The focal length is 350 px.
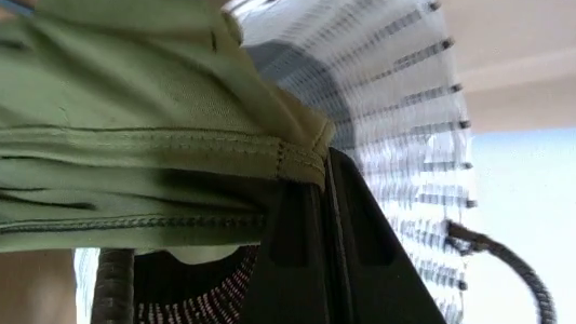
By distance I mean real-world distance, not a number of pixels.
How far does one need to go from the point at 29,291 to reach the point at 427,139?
61.5 centimetres

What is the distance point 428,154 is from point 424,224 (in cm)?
8.2

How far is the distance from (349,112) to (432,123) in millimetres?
110

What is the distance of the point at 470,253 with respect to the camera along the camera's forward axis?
0.352 m

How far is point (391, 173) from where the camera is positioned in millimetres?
433

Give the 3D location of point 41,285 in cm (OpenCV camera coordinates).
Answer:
(-38.6, 19.5, 54.2)

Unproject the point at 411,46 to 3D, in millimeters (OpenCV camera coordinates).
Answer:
(123, -114, 348)

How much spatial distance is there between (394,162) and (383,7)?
18.2 centimetres

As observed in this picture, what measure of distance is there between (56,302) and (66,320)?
0.034m

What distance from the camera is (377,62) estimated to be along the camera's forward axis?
385 millimetres

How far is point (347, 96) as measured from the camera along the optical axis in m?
0.444

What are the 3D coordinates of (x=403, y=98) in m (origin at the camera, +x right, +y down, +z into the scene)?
(0.130, -0.070, 0.390)

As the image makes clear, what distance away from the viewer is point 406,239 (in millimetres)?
426

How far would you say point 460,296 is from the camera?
35.9cm

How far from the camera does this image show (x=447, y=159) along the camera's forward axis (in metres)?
0.374

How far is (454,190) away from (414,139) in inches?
2.81

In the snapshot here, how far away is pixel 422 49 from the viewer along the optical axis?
34.3 cm

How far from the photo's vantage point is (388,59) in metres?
0.375
